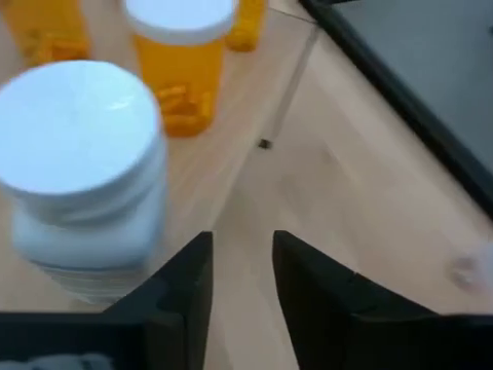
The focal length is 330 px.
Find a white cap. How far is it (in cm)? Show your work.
Position in the image: (178, 22)
Opposite edges: (129, 22), (232, 22)
Apparent size = 232 - 129 = 103 px
Actual size ≈ 3.9 cm
Distance = focal length × actual size / apparent size = 330 × 3.9 / 103 = 12.5 cm
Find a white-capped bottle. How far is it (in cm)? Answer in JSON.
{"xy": [72, 150], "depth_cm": 6.7}
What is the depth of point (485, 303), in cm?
29.2
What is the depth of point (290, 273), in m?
0.087
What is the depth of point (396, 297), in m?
0.063
